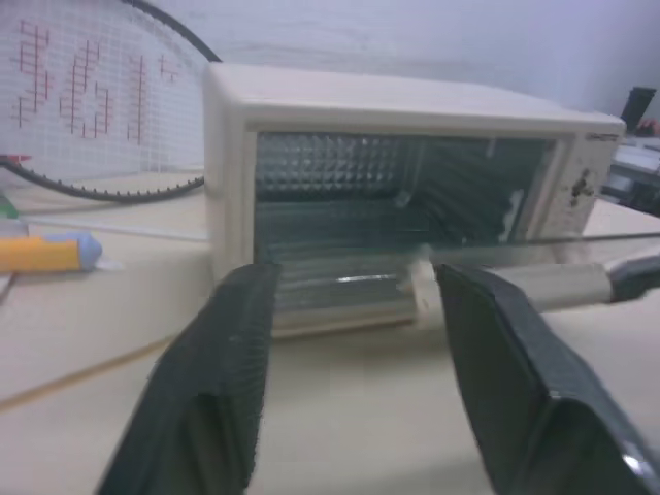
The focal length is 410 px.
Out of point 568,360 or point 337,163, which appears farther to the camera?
point 337,163

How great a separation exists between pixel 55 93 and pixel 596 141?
1.949 feet

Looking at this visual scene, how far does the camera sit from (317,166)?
1.493 feet

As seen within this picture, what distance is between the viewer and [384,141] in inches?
18.01

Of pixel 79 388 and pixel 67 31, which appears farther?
pixel 67 31

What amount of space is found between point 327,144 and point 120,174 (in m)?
0.316

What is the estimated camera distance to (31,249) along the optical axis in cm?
35.4

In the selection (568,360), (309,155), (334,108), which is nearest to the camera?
(568,360)

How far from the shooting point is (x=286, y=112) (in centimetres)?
23.8

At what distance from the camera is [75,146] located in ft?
1.746

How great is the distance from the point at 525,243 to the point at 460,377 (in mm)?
286

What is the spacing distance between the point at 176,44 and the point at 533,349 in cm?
61.7

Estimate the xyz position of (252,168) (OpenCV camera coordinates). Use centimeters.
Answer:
(-4.9, -5.0, 25.4)

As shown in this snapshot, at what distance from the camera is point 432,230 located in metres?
0.457

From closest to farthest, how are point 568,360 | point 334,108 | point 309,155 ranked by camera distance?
point 568,360, point 334,108, point 309,155

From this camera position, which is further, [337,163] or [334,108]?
[337,163]

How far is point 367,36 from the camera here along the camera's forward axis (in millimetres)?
726

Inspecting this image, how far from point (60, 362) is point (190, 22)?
18.39 inches

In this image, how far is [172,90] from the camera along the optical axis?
0.568m

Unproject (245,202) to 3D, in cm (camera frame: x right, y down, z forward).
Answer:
(-5.4, -3.0, 26.2)

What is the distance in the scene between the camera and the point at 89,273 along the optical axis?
1.255 ft

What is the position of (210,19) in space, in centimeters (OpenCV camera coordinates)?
(-16.6, -32.1, 56.0)

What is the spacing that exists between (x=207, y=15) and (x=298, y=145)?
27.8 centimetres
